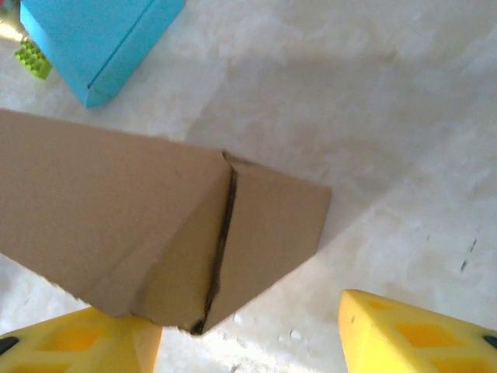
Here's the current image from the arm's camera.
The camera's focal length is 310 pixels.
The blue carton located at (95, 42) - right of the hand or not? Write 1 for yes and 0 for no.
0

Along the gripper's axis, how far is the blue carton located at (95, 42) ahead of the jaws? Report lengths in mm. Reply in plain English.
Still 281 millimetres.

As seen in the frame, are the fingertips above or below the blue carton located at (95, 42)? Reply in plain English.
In the frame, the fingertips are below the blue carton located at (95, 42).

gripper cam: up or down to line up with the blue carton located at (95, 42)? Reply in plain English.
Direction: up.

